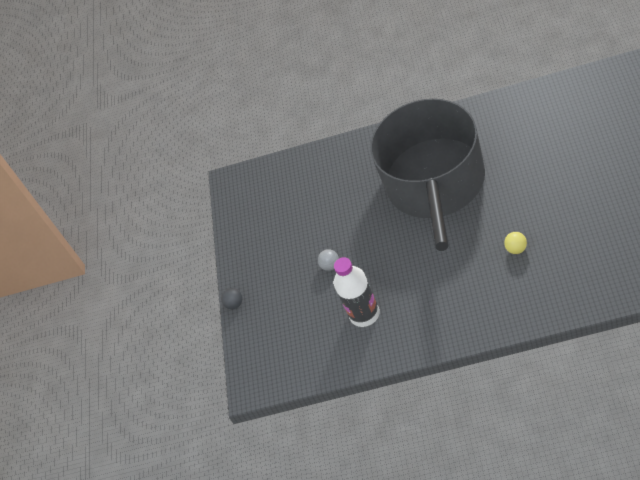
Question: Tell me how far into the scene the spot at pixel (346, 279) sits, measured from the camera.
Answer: The depth is 1.96 m.

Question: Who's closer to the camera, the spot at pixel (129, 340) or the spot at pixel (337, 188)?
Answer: That would be the spot at pixel (337, 188).

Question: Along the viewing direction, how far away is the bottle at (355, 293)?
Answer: 1.97 m from the camera.

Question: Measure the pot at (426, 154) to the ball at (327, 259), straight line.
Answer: Roughly 0.31 m in a straight line.

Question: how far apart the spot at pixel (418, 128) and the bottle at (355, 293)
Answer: About 0.43 m, straight-line.

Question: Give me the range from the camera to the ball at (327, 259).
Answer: That's 2.12 m.

